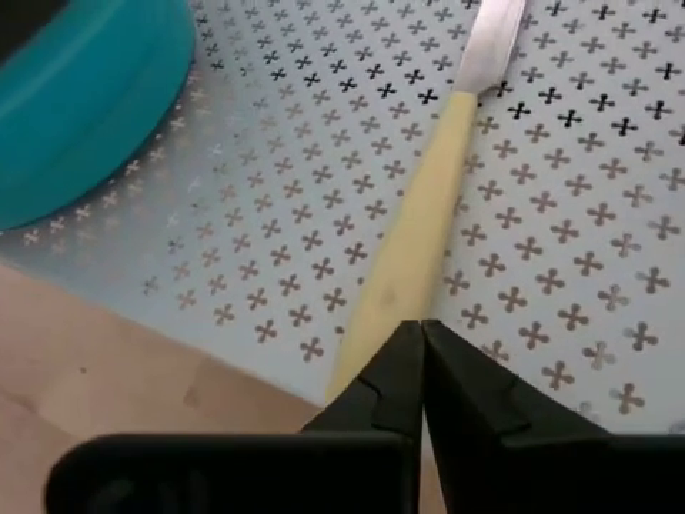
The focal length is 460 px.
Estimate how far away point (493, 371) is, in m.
0.08
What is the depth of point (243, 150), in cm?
16.9
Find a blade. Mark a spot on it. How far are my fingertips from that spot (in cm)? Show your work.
Where the fingertips would meet: pixel (417, 337), depth: about 10.9 cm
Blade: pixel (495, 27), depth: about 16.5 cm
Forward = object depth - fingertip depth = 16.5 - 10.9 = 5.6 cm
Right of the fingertips: about 3.4 cm
Down from the fingertips: about -10.2 cm
Distance = sqrt(forward^2 + right^2 + down^2) = sqrt(5.6^2 + 3.4^2 + (-10.2)^2) = 12.1 cm
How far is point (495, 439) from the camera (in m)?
0.06
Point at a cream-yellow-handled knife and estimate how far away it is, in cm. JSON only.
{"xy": [401, 283], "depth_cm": 12.7}
